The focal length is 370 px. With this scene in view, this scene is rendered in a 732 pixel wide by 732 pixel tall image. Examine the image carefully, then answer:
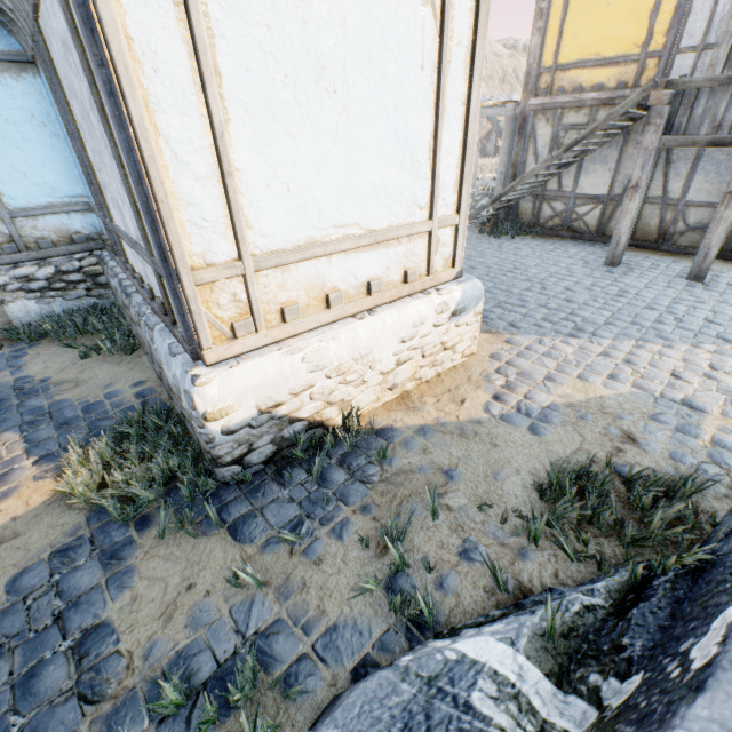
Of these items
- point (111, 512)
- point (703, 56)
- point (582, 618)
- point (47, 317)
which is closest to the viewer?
point (582, 618)

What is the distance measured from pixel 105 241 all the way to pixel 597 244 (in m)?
10.3

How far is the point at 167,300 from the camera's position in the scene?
9.87 ft

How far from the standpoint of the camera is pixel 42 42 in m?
3.33

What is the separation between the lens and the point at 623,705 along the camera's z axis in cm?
149

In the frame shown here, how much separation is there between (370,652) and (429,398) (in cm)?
240

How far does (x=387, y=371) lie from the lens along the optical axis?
3.77m

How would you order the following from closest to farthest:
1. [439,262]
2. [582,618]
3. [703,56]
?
1. [582,618]
2. [439,262]
3. [703,56]

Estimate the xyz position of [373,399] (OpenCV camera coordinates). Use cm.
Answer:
(8, 35, 381)

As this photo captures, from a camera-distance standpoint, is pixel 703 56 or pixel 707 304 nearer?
pixel 707 304

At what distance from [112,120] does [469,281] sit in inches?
134

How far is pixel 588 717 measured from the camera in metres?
1.68

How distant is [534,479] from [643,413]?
160 cm

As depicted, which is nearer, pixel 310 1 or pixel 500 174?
pixel 310 1

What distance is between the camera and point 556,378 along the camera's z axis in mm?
4238

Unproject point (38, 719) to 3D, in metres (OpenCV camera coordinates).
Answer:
(-1.66, 1.79, 1.85)

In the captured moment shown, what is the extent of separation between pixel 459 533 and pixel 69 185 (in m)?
7.12

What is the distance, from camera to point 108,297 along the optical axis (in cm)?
625

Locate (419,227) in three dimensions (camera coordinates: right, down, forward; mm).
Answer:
(520, -1359, 3580)

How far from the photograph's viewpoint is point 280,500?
2928mm

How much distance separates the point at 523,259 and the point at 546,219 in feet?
8.47

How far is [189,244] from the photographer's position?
241 centimetres

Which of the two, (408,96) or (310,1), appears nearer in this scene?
(310,1)
